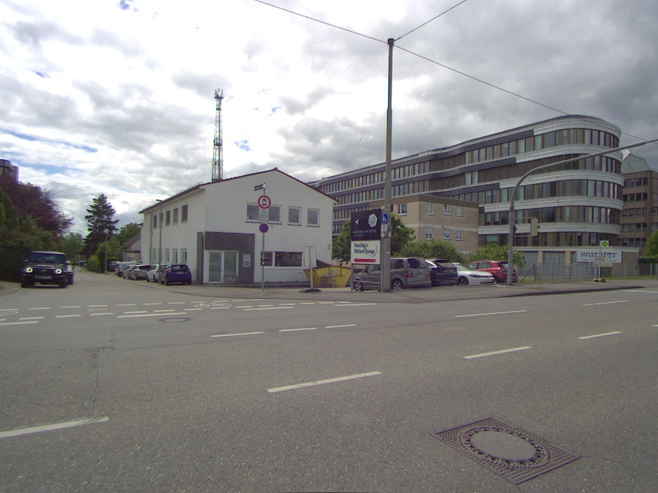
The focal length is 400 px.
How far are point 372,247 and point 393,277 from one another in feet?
6.85

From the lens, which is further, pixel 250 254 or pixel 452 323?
pixel 250 254

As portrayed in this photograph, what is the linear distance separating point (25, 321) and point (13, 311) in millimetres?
2351

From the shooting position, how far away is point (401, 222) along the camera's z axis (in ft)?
132

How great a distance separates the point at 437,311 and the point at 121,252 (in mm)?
73977

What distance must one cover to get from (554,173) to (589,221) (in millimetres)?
7980

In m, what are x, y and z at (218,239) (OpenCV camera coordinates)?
(-7.84, -0.48, 28.71)

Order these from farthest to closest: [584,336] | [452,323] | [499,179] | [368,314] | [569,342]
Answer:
[499,179] → [368,314] → [452,323] → [584,336] → [569,342]

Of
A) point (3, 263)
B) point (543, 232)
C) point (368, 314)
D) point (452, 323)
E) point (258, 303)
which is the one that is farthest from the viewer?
point (543, 232)

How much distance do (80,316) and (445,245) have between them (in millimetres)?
29020

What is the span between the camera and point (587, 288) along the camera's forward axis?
19.9 metres

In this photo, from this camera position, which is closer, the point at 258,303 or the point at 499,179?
the point at 258,303

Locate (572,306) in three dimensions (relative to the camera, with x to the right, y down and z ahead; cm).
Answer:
(738, 174, 1222)

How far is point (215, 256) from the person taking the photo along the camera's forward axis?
29.0 m

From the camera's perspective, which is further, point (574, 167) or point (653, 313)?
point (574, 167)

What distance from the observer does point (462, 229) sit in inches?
2042

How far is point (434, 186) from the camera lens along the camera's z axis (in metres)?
75.5

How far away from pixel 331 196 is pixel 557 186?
1546 inches

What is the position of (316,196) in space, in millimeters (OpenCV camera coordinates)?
(-1020, -3968, 33554)

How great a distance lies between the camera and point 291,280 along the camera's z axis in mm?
32007

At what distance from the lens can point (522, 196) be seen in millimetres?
61047

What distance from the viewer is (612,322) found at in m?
8.90

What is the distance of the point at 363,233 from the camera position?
1807 cm
